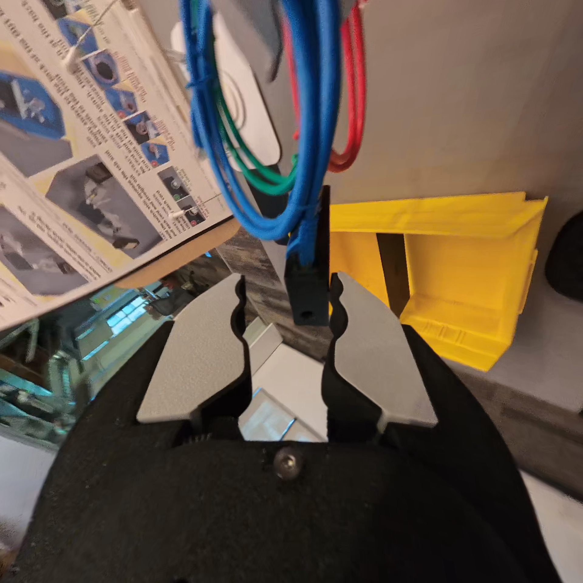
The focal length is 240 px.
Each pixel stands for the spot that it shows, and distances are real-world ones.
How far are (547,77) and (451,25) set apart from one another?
3.66 inches

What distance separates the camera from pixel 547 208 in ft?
0.850

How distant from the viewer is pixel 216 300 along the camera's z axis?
0.102 m

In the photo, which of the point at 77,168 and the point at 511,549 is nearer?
the point at 511,549

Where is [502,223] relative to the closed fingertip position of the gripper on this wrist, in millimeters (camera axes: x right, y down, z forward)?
(194, -53, 80)

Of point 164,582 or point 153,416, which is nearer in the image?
point 164,582

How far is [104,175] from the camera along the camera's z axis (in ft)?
1.007

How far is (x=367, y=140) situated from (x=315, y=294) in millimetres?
291

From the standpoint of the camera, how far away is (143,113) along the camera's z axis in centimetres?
29.6

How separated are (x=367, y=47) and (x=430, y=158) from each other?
0.449ft

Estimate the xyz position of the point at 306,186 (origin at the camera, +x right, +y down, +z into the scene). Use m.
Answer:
(0.006, -0.040, 0.093)

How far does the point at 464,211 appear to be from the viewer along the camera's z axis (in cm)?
26.5

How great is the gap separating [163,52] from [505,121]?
1.209 feet

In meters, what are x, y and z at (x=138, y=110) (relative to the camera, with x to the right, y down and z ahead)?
(-0.184, -0.217, 0.293)

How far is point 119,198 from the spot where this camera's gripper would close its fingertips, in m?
0.310

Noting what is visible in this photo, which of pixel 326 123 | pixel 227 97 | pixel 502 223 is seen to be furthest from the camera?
pixel 227 97

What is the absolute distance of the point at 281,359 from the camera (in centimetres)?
357.2

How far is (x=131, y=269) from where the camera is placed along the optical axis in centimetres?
36.3

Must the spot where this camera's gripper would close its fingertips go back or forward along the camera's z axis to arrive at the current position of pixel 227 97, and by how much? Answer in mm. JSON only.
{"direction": "forward", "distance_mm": 266}

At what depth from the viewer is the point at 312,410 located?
9.363 ft

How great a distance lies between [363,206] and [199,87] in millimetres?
291

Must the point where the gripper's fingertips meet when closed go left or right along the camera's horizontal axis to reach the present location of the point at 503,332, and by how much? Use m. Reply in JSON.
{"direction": "right", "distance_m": 0.289}

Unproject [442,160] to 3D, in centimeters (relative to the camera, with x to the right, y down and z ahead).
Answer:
(17.9, -15.5, 29.0)

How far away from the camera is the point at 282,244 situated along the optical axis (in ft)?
2.034

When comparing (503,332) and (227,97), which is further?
(227,97)

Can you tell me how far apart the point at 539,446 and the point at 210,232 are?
2.461m

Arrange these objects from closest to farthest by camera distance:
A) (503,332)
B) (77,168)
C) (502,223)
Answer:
(502,223) → (77,168) → (503,332)
